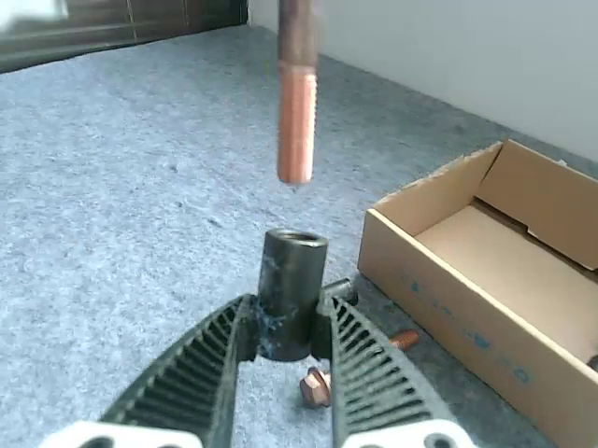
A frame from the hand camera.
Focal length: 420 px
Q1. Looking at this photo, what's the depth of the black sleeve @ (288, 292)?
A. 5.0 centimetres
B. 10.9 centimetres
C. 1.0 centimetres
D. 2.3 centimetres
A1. B

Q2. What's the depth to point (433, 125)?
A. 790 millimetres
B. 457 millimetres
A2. B

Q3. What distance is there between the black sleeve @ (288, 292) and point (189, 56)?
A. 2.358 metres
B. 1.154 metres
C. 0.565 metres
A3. C

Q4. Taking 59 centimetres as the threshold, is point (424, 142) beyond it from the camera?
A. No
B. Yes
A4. A

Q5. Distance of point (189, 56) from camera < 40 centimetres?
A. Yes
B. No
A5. B

